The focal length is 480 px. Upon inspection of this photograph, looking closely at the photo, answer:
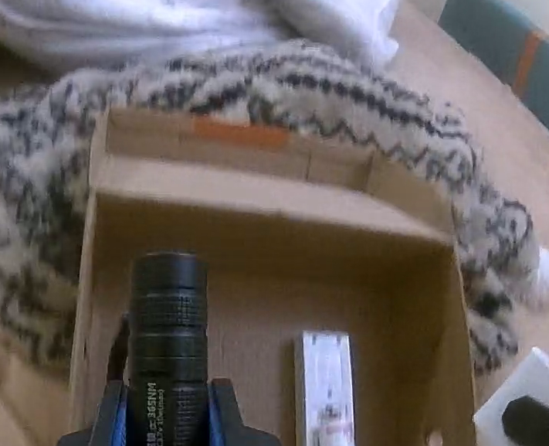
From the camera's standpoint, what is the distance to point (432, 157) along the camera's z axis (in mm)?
578

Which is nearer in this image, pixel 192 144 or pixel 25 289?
pixel 25 289

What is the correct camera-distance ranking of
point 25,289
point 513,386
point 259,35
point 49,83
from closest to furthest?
point 513,386
point 25,289
point 49,83
point 259,35

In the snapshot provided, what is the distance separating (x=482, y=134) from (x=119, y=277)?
85.6 cm

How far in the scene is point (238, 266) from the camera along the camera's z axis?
1.354 ft

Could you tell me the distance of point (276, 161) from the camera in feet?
1.679

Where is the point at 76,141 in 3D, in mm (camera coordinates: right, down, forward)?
(-189, -82, 431)

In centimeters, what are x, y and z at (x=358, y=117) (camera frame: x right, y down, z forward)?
(10.8, -13.1, 58.2)

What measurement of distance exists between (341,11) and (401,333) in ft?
1.878

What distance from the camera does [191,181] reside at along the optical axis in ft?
1.204

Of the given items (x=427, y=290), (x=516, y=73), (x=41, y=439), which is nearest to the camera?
(x=41, y=439)

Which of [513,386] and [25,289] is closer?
[513,386]

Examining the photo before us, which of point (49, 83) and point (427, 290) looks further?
point (49, 83)

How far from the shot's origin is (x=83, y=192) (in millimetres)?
392

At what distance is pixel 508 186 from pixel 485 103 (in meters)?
0.374

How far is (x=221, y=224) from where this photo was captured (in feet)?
1.142

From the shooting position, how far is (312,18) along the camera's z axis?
746 millimetres

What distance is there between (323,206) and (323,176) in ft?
0.505

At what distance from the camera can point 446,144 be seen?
23.80 inches

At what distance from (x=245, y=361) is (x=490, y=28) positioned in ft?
4.628

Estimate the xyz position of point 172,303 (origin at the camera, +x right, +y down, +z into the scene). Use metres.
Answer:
(-0.023, 0.019, 0.107)

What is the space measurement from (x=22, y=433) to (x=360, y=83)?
548 millimetres

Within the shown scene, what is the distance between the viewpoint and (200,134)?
48.1 cm
